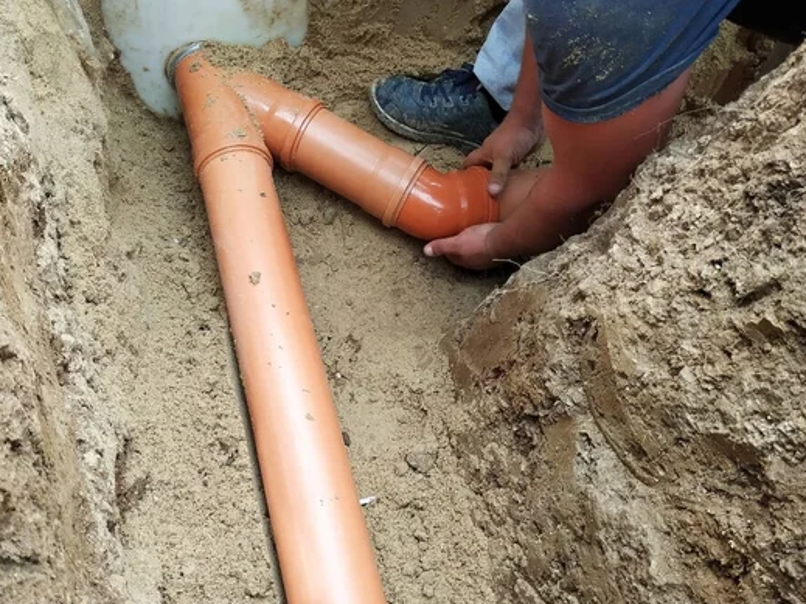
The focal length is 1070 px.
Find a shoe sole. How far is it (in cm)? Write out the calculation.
Location: (416, 132)
Edges: (370, 106), (479, 148)
Apparent span = sqrt((479 - 370)^2 + (148 - 106)^2) = 117 px
Actual span: about 22.3 cm
Depth = focal length * actual span / apparent span = 1070 * 22.3 / 117 = 203.9 cm
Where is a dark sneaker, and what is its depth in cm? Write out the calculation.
Location: (437, 107)
Edges: (370, 98), (503, 115)
Apparent span = sqrt((503 - 370)^2 + (115 - 98)^2) = 134 px
Actual span: about 25.4 cm
Depth = focal length * actual span / apparent span = 1070 * 25.4 / 134 = 202.8 cm
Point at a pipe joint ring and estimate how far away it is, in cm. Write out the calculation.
Location: (232, 152)
Edges: (196, 166), (267, 151)
Apparent span = sqrt((267 - 196)^2 + (166 - 151)^2) = 73 px
Actual span: about 12.1 cm
Depth = focal length * actual span / apparent span = 1070 * 12.1 / 73 = 177.4 cm
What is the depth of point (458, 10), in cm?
203.8
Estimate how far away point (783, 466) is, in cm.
122.5
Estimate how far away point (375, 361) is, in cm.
180.1
